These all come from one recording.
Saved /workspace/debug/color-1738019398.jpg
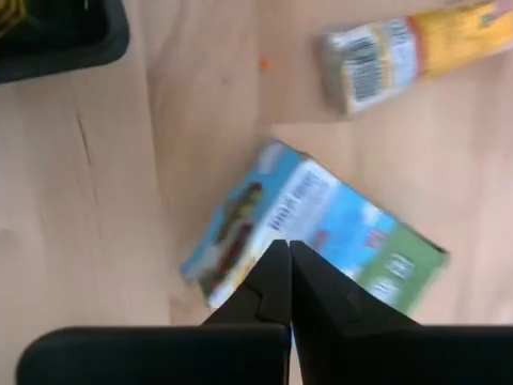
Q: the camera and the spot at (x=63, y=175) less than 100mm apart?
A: No.
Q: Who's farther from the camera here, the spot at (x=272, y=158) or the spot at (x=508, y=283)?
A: The spot at (x=508, y=283).
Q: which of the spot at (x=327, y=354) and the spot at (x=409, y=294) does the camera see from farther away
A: The spot at (x=409, y=294).
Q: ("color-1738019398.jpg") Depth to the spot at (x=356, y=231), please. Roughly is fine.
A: 153mm.
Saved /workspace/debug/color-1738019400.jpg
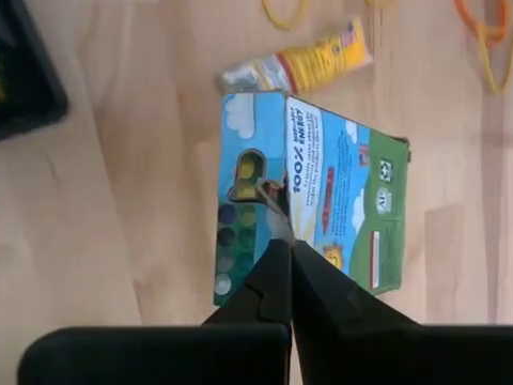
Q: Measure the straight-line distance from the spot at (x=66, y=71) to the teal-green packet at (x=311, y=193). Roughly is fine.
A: 145mm.
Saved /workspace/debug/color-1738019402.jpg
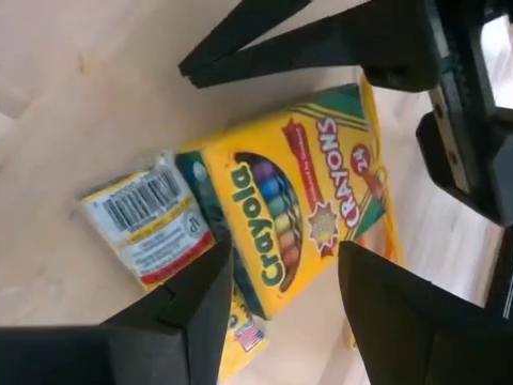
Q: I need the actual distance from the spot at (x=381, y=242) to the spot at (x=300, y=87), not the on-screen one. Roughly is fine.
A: 129mm.
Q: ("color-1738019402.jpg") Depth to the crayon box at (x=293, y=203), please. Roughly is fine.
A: 141mm.
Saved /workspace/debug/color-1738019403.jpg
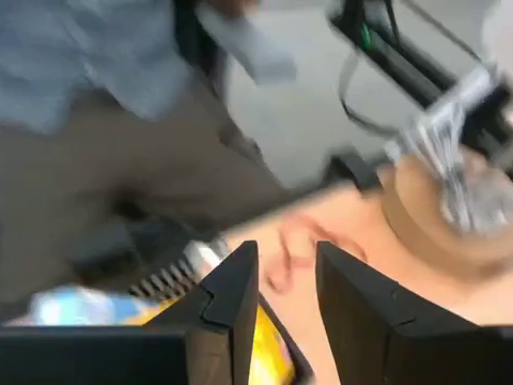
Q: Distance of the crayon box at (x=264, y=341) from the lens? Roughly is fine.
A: 201mm.
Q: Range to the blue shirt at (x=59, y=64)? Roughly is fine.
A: 595mm.
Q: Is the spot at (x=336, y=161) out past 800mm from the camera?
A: No.
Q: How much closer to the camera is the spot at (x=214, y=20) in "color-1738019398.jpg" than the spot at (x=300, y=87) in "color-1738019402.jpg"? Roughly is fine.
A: 50mm.
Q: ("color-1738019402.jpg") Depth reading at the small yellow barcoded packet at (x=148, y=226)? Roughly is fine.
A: 122mm.
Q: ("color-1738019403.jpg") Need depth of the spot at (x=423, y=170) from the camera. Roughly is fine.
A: 341mm.
